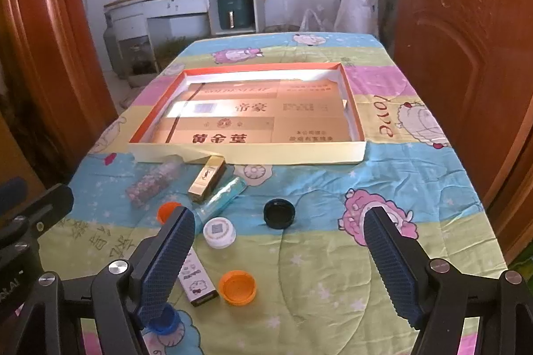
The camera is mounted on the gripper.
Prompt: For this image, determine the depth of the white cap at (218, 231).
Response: 239 mm

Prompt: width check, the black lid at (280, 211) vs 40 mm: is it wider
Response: no

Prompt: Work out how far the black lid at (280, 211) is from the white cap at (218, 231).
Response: 62 mm

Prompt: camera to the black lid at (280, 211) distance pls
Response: 257 mm

